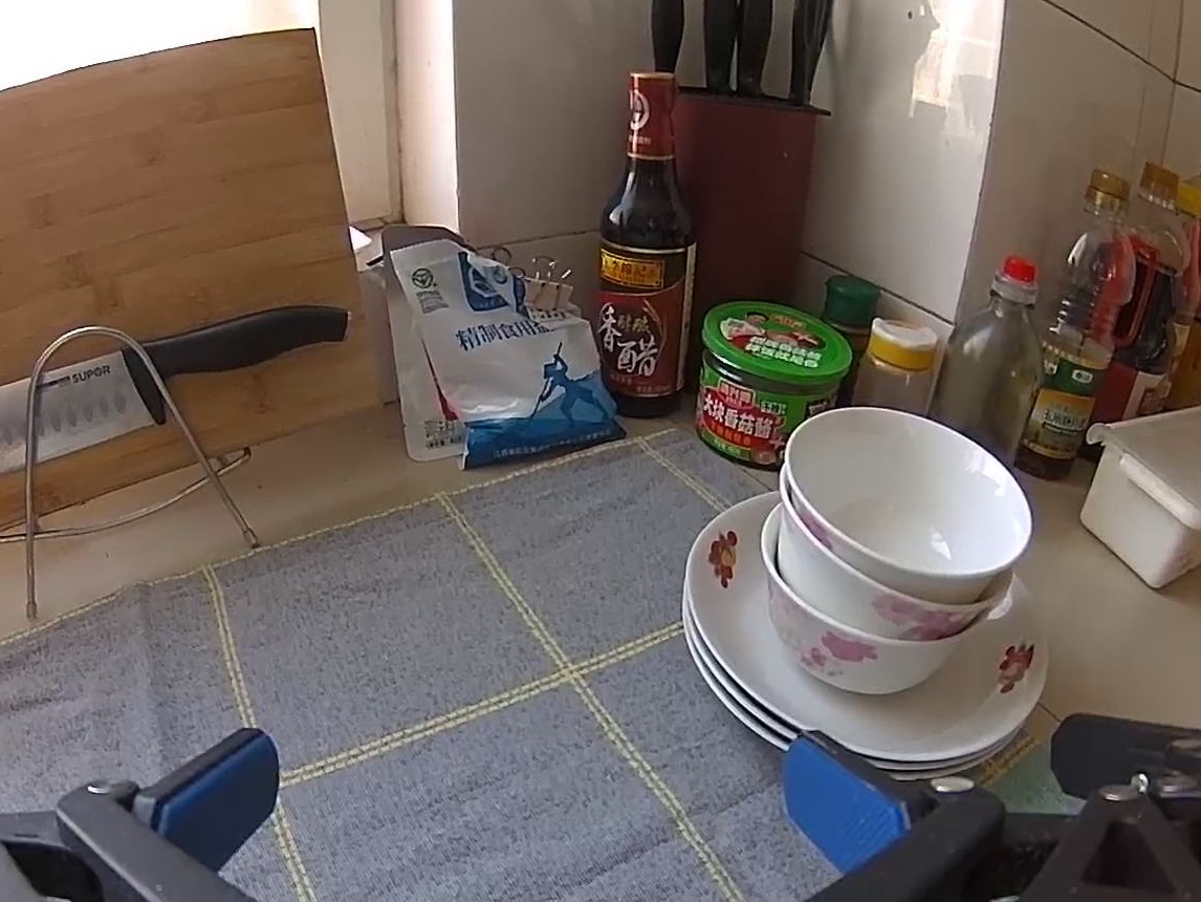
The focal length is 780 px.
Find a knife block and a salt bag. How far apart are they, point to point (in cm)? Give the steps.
Knife block: pixel (742, 152), depth ~ 48.5 cm
Salt bag: pixel (516, 369), depth ~ 49.9 cm
Gap across the image ~ 22.7 cm
Depth gap = 49.9 - 48.5 = 1.4 cm
Straight-line distance = sqrt(gap across the image**2 + depth gap**2) = sqrt(22.7**2 + 1.4**2) = 22.7 cm
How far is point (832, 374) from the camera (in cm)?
46.8
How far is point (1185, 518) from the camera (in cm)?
36.4
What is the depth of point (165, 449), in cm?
41.1
